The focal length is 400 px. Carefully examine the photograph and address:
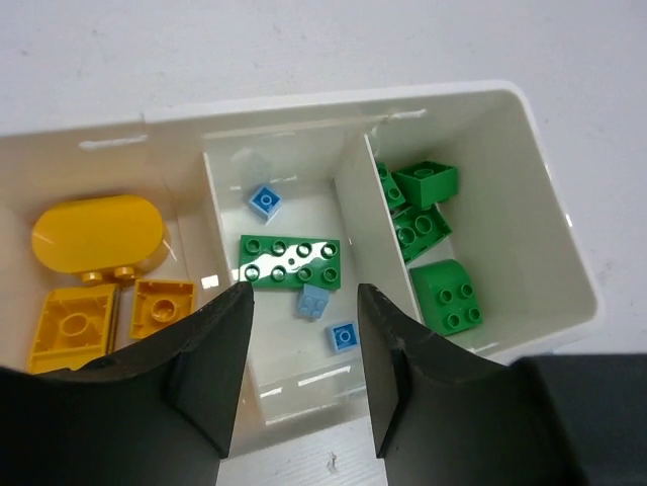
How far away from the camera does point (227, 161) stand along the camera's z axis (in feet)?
0.691

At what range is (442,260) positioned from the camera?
0.901 ft

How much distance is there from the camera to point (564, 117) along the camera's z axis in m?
0.354

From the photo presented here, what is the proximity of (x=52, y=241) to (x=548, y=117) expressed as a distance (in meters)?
0.386

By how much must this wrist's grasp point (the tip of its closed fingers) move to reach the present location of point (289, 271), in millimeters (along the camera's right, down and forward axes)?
(-16, -2, 94)

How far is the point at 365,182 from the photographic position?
226 mm

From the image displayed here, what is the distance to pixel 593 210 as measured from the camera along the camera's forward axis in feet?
1.104

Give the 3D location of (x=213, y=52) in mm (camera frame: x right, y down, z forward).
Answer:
(-81, -142, 284)

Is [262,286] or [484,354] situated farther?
[262,286]

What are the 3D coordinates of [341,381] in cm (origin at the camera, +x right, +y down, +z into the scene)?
(1.0, 8.4, 25.0)

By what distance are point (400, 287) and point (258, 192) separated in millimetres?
107

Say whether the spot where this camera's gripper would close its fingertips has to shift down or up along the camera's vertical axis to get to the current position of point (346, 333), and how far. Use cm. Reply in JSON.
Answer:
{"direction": "down", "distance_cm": 3.6}

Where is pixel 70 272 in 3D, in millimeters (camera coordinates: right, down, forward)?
(-129, 12, 197)

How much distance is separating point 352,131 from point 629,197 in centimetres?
29.1

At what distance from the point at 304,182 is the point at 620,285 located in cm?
27.5

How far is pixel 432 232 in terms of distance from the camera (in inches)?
10.98

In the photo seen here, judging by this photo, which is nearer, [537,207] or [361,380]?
[537,207]

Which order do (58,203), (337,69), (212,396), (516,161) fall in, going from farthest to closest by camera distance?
(337,69) → (516,161) → (58,203) → (212,396)

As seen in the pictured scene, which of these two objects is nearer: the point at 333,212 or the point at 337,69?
the point at 333,212

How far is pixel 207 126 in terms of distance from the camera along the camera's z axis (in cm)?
17.8

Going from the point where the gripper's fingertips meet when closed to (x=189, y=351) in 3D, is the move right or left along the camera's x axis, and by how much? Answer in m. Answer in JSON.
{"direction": "left", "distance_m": 0.023}

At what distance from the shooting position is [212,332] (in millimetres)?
97

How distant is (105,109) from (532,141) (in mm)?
261

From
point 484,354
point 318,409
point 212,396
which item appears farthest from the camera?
point 484,354

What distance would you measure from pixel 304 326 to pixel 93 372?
0.185 meters

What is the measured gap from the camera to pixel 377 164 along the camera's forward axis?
266mm

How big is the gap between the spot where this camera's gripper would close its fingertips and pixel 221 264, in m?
0.093
